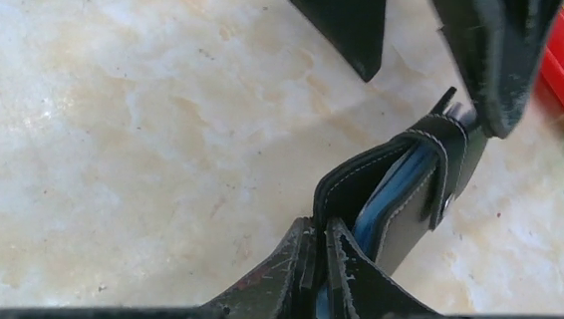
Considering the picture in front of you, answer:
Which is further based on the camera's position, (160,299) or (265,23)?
(265,23)

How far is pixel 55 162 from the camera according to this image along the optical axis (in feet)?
0.674

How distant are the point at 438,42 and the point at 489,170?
3.44 inches

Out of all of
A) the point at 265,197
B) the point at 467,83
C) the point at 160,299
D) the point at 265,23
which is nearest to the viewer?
the point at 467,83

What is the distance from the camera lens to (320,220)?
0.442ft

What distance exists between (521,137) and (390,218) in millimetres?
174

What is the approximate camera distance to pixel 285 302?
0.078 meters

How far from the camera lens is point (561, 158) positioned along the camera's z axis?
0.262 meters

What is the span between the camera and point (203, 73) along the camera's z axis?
23.0cm

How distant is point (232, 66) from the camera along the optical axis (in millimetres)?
234

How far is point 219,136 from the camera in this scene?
8.79 inches

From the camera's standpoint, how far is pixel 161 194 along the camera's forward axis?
21.0 centimetres

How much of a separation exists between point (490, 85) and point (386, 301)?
0.087 meters

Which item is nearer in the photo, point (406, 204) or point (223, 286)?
point (406, 204)

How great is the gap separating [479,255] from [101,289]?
0.194m

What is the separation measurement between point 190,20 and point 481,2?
16.8 cm

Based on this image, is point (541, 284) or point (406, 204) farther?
point (541, 284)

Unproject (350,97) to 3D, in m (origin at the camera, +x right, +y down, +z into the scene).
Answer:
(0.039, -0.035, 0.243)

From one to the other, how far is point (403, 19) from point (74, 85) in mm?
188

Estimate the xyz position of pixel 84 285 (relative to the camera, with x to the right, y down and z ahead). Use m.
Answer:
(-0.085, 0.054, 0.194)

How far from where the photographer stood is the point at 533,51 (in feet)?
0.437

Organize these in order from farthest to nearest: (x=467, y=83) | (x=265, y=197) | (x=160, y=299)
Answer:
(x=265, y=197), (x=160, y=299), (x=467, y=83)

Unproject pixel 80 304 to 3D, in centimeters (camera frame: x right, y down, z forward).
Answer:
(-8.6, 6.2, 19.2)
